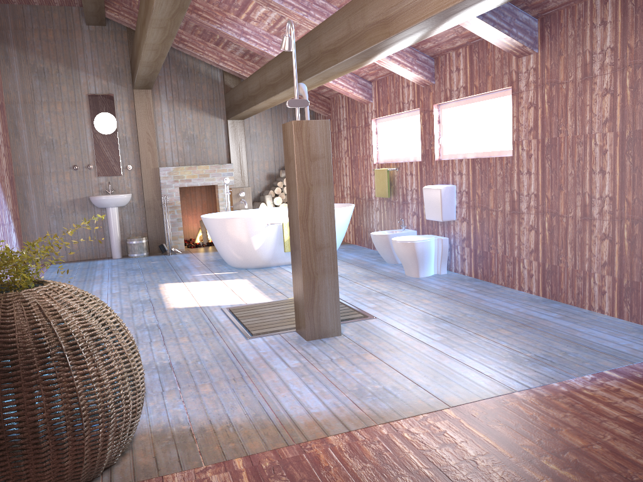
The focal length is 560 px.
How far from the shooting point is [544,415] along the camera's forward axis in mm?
2519

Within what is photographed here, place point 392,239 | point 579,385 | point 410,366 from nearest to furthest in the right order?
point 579,385 < point 410,366 < point 392,239

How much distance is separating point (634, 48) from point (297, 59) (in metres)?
2.93

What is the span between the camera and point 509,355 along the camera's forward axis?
3.30 m

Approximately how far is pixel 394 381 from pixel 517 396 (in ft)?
2.07

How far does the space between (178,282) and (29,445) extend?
4.25 metres

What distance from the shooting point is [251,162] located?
905 centimetres

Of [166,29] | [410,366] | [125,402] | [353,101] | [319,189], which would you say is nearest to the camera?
[125,402]

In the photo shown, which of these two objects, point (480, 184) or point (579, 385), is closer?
point (579, 385)

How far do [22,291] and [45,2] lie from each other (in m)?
7.03

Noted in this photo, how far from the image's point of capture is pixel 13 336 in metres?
2.01

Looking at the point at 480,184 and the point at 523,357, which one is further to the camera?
the point at 480,184

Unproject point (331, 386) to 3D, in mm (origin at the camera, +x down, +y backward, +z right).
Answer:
(783, -2987, 56)

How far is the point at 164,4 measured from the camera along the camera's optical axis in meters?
4.24

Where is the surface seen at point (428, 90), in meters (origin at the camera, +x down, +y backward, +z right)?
(-1.61, -5.92, 1.14)

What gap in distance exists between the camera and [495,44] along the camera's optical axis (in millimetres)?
4467

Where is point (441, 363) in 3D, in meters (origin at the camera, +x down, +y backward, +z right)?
(0.71, -3.23, 0.69)

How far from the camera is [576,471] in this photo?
206 centimetres

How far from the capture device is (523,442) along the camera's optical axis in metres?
2.29

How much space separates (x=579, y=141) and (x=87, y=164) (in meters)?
6.75

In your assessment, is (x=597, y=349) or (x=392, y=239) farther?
(x=392, y=239)

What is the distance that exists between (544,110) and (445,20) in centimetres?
152

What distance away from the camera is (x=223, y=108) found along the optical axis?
8805 mm
